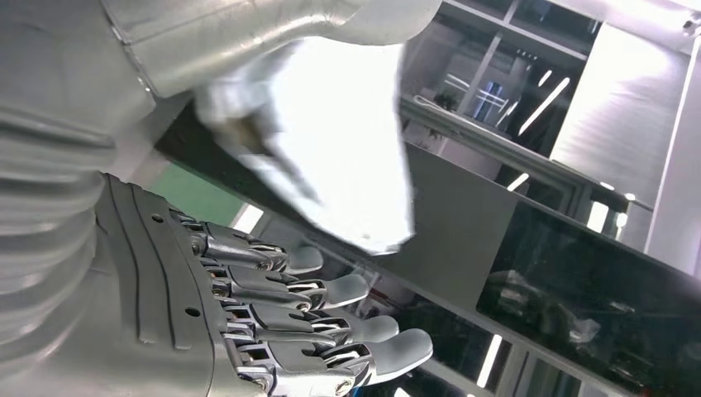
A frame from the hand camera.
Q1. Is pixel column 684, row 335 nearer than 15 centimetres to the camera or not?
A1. no

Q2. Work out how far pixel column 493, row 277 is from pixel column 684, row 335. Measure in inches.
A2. 7.4 inches

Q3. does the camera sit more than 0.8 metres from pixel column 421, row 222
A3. no

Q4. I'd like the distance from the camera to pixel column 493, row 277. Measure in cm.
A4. 35.7 centimetres

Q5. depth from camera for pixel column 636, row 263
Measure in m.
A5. 0.361 metres

